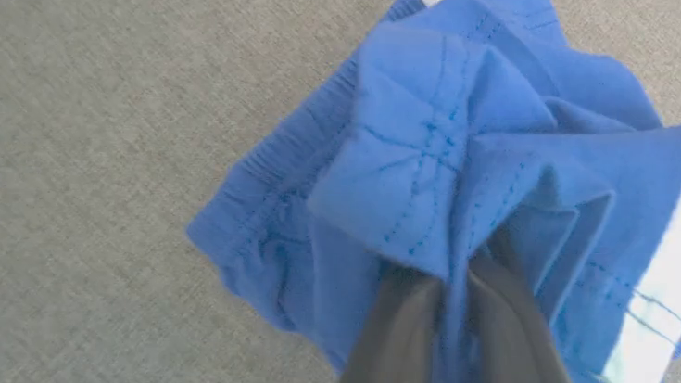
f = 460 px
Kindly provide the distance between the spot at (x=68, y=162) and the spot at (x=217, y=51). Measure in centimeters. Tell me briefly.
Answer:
Approximately 6.2 centimeters.
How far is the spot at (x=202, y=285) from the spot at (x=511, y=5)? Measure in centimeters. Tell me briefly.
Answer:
I'd say 14.3 centimeters.
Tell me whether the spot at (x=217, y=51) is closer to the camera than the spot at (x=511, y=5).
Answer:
no
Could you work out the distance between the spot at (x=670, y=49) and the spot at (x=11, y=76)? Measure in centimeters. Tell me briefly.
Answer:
The distance is about 28.2 centimeters.
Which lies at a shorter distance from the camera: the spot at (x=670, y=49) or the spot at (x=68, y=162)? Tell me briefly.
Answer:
The spot at (x=68, y=162) is closer to the camera.
